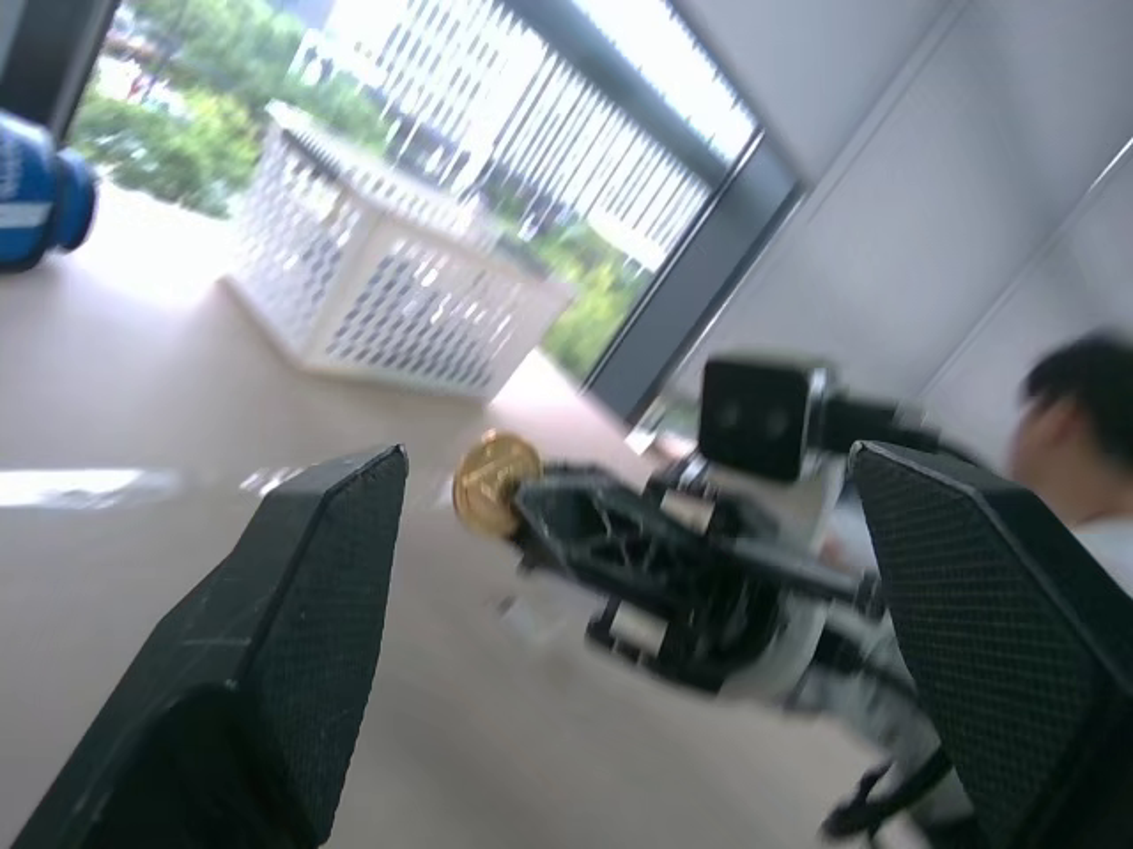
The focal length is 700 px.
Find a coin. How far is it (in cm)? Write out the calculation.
Pixel: (494, 481)
Endpoints: (473, 531), (514, 433)
Size in the image = √((514 - 473)² + (531 - 433)²) = 106 px
Actual size ≈ 3.0 cm
Distance from the camera = focal length · actual size / size in the image = 700 · 3.0 / 106 = 19.8 cm
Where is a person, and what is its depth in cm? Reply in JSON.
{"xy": [1082, 427], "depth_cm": 87.9}
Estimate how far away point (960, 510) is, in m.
0.076
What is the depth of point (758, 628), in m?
0.209
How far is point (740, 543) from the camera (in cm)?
20.8
